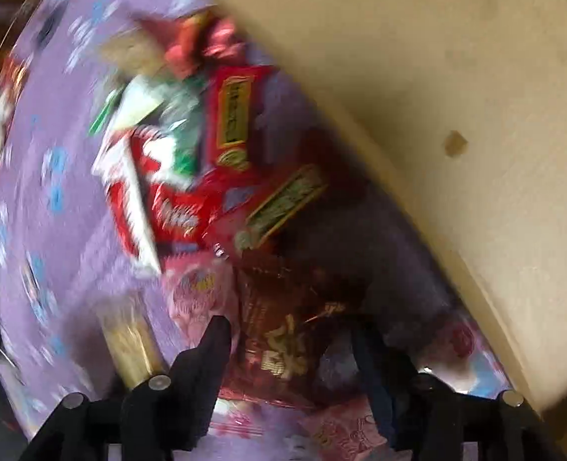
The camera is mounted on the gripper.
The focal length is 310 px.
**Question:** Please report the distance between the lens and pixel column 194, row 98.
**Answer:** ~5.2 in.

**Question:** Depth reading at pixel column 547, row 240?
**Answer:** ~3.5 in.

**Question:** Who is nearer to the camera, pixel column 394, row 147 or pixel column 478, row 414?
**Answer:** Pixel column 478, row 414.

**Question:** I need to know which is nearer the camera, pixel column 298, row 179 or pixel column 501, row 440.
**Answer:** Pixel column 501, row 440.

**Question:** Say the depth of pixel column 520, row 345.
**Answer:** ~3.7 in.

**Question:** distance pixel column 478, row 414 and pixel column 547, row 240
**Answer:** ~3.0 in.

